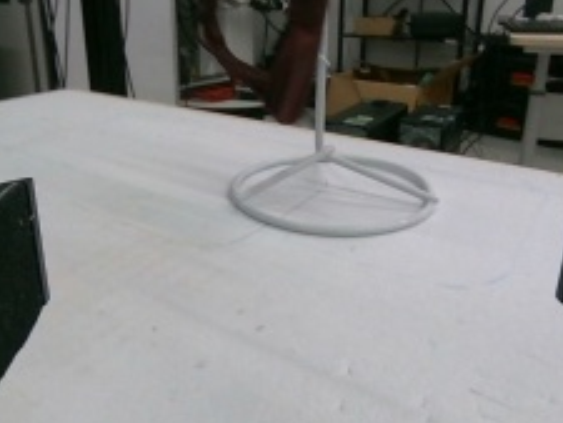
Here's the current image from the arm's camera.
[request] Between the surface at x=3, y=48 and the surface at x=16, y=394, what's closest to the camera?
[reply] surface at x=16, y=394
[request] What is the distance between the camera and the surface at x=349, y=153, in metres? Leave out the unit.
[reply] 0.5
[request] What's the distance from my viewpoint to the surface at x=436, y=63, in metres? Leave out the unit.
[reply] 3.1
